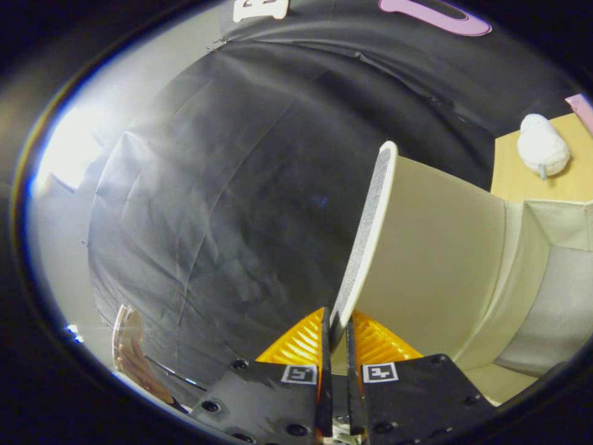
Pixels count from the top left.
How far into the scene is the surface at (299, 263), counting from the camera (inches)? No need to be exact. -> That's 19 inches.
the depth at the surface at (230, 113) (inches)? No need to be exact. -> Estimated at 19 inches.
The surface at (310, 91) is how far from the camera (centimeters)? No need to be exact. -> The camera is 46 centimeters from the surface at (310, 91).
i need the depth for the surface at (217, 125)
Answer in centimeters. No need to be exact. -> 48 centimeters, roughly.
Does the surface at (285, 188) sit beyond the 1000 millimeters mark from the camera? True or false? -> False
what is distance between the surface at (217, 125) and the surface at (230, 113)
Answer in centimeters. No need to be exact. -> Close to 5 centimeters.
